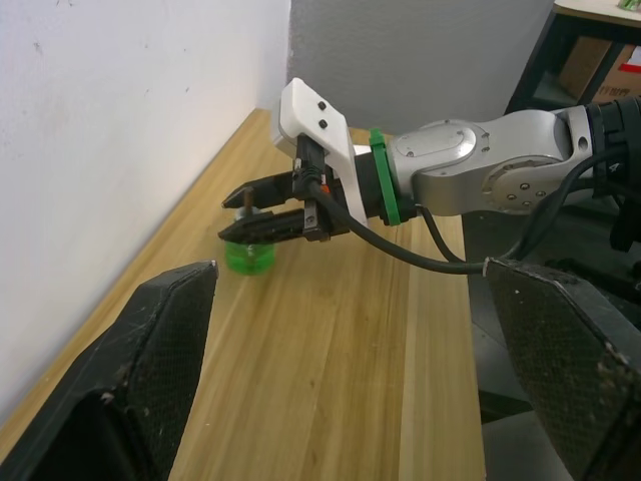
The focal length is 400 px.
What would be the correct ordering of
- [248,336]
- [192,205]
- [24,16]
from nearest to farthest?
[24,16] < [248,336] < [192,205]

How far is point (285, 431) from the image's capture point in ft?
0.83

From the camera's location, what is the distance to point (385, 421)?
0.26m

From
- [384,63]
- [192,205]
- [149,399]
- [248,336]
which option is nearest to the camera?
[149,399]

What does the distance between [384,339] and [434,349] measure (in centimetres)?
4.0

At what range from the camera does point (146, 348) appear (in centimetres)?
6.4

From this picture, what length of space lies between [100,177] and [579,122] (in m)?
0.33

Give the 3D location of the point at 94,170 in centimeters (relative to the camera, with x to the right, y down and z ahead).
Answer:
(-16.1, -4.9, 28.3)

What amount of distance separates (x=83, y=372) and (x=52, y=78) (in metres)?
0.24

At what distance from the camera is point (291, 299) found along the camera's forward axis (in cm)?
33.1

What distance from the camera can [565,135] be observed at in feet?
0.83

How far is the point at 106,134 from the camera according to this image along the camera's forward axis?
288mm

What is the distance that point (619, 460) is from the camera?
6.2 cm

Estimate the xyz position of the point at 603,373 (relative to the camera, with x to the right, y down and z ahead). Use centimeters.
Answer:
(4.5, 2.1, 6.2)

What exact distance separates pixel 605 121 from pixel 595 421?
24.7 cm

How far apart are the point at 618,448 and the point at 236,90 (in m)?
0.52

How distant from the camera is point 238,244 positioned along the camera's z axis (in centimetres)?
33.3

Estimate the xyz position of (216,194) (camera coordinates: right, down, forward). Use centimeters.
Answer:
(-10.9, -4.7, 42.3)

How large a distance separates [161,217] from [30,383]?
17.4 cm

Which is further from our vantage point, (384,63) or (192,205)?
(384,63)

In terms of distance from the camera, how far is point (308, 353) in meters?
0.30

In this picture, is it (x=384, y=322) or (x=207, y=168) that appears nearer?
(x=384, y=322)

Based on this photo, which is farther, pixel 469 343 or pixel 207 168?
pixel 207 168
